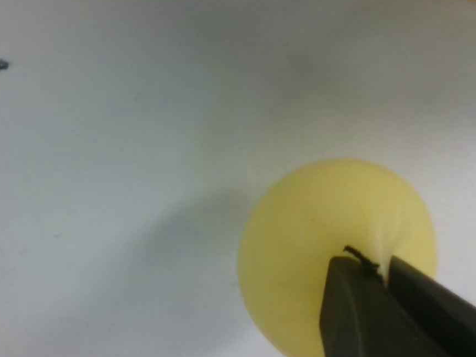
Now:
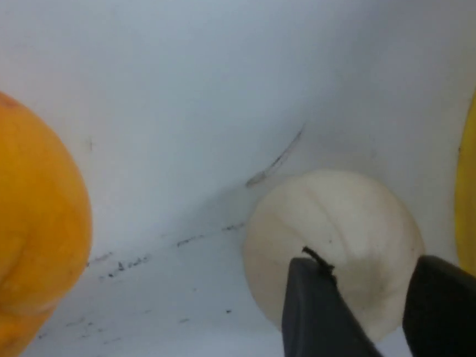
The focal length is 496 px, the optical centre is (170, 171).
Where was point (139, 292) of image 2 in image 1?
out of view
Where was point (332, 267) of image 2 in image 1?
on the gripper
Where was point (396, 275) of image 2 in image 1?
moved
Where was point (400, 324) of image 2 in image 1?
on the gripper
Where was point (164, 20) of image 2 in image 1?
out of view
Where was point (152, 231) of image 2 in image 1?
out of view
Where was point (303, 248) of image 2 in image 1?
moved
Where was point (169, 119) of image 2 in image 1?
out of view
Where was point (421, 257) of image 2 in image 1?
on the gripper
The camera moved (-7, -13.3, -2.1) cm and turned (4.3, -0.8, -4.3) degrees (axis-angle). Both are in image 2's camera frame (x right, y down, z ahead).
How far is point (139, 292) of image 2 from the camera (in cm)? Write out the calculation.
Same point in image 1: out of view, so can't triangulate
Estimated depth ≈ 16.9 cm
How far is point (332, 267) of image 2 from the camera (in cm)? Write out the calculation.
Same point in image 1: it moves with the camera, so can't triangulate
Estimated depth ≈ 11.7 cm
